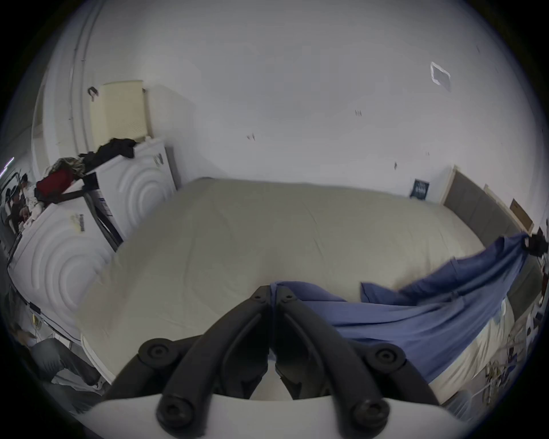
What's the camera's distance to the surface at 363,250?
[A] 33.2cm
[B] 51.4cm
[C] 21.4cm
B
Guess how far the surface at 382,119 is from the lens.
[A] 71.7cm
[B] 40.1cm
A
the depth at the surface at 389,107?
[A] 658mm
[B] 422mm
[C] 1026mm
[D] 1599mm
A
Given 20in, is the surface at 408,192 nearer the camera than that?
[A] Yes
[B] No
B
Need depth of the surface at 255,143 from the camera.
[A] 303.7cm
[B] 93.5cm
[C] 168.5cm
B
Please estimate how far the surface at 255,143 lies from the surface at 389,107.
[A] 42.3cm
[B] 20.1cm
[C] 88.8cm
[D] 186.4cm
C
